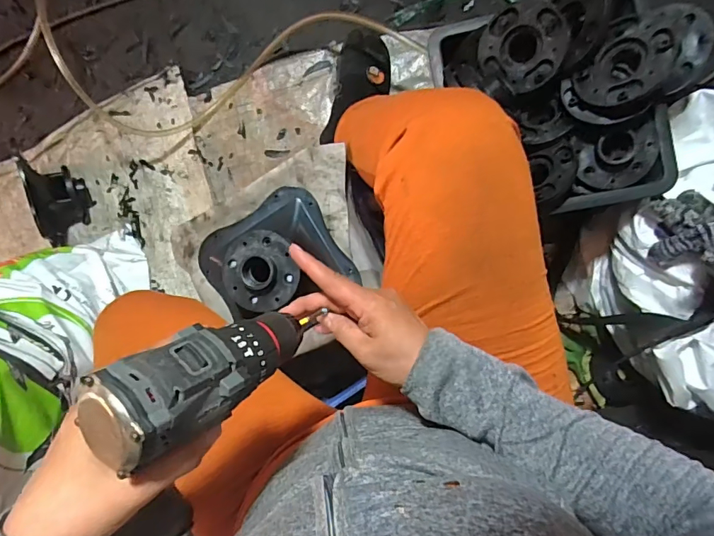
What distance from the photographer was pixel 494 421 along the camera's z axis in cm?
34.0

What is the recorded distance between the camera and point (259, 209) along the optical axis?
605 mm

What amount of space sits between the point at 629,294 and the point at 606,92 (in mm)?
269

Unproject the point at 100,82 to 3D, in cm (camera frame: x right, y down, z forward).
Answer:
(-52.7, -37.8, 93.2)

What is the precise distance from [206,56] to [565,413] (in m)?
0.888

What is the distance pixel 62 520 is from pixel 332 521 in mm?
144

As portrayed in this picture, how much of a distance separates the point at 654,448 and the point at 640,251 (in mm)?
357

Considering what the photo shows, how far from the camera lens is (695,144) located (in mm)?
642

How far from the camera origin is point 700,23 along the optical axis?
1.760ft

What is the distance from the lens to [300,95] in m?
0.856

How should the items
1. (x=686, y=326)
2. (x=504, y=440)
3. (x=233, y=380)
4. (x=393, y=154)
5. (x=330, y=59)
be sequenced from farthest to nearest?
1. (x=330, y=59)
2. (x=686, y=326)
3. (x=393, y=154)
4. (x=504, y=440)
5. (x=233, y=380)

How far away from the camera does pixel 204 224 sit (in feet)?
2.017

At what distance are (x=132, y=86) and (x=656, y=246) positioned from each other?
0.936 metres

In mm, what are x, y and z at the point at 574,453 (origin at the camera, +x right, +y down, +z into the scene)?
(154, 132, 325)

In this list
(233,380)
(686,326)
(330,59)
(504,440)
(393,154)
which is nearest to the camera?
(233,380)

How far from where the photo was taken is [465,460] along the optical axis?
12.75 inches

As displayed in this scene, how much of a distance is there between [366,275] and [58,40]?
86.2 cm

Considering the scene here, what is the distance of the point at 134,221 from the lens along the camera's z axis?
0.904m

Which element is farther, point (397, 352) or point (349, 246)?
point (349, 246)

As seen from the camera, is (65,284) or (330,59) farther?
(330,59)

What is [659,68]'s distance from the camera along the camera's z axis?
19.79 inches

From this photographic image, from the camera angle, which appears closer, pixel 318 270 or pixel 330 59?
pixel 318 270

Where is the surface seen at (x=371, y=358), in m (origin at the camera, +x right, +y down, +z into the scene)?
(0.011, 0.073, 0.362)
